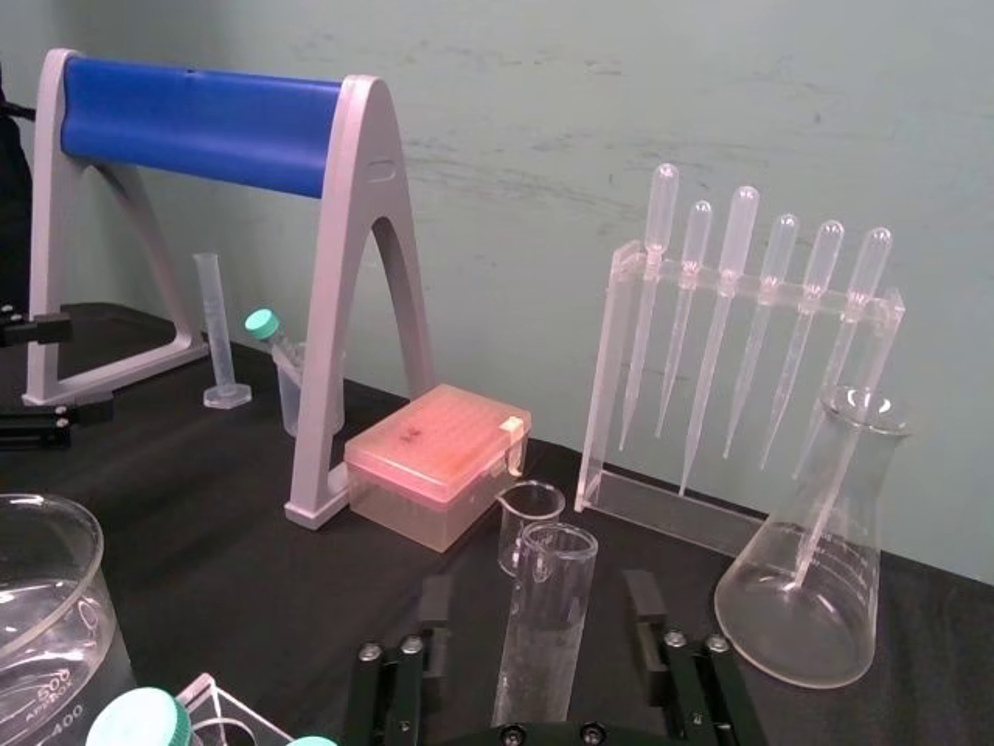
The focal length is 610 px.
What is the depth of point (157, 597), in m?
0.35
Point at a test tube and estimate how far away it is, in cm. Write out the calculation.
Location: (544, 636)
Edge pixels: (508, 619), (581, 632)
Size in the image = sqrt((581 - 508)^2 + (632 - 619)^2) = 74 px
Physical size: about 1.8 cm
Depth = focal length * physical size / size in the image = 610 * 1.8 / 74 = 14.8 cm
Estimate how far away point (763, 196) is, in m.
0.61
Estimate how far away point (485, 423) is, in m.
0.44
